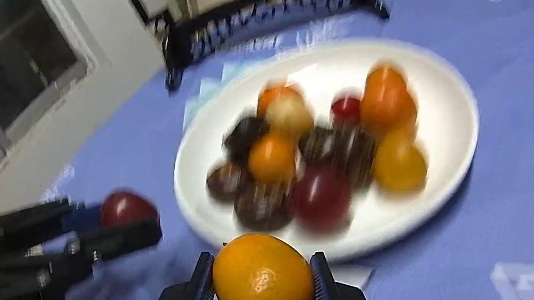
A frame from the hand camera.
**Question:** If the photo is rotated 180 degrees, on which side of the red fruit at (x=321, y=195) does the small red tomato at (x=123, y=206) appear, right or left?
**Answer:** right

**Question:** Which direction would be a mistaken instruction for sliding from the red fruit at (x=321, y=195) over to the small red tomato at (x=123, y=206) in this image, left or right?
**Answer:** right

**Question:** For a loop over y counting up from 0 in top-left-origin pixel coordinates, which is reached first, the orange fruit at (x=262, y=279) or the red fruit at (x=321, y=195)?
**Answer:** the red fruit

